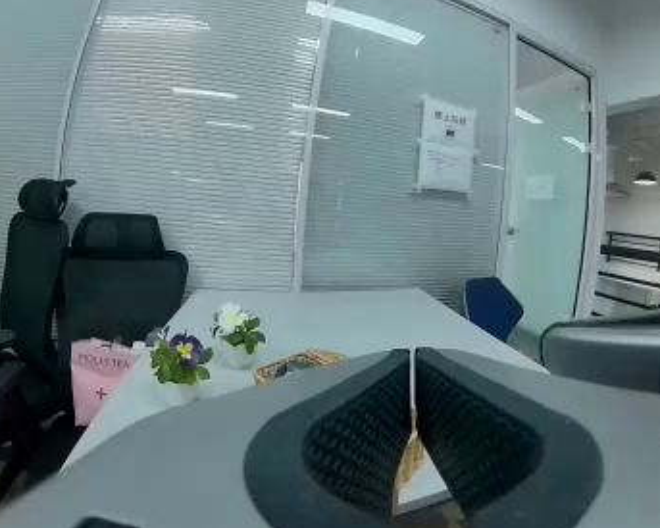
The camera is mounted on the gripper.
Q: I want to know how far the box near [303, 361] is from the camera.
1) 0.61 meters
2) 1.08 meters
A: 1
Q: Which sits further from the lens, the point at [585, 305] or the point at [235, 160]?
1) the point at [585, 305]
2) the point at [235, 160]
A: 1
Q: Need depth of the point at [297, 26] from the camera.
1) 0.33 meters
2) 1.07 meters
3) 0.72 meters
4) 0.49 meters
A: 2
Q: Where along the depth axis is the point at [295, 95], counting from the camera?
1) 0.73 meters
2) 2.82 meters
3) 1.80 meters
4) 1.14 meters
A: 4
